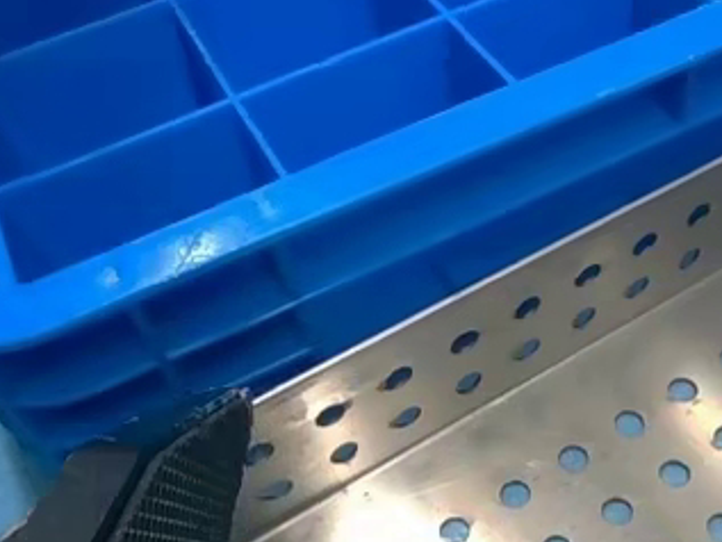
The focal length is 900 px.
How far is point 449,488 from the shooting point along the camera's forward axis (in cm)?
19.4

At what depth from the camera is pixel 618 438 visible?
7.73 inches

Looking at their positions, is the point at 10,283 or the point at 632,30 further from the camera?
the point at 632,30

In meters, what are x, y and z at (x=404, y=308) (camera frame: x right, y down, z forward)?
(0.010, 0.009, 0.201)

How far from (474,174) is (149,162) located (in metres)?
0.078

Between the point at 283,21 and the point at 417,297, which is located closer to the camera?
the point at 417,297

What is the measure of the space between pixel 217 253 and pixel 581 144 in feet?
0.271

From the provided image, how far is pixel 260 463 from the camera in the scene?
0.574 ft

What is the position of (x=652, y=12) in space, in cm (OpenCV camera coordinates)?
(7.9, -7.1, 24.1)

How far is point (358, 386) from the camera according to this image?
0.574ft

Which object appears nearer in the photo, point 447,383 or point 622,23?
point 447,383

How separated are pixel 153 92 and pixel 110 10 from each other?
0.042m

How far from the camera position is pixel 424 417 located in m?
0.196

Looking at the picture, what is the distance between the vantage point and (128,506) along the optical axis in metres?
0.072

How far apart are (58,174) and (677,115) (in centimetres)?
13.9

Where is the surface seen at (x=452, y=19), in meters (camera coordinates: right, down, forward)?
(0.023, -0.063, 0.226)

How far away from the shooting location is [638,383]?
0.204 m

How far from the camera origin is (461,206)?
0.611 feet

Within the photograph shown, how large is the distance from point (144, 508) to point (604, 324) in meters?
0.155

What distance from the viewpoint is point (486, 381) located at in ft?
0.654

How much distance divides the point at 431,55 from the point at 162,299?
105mm
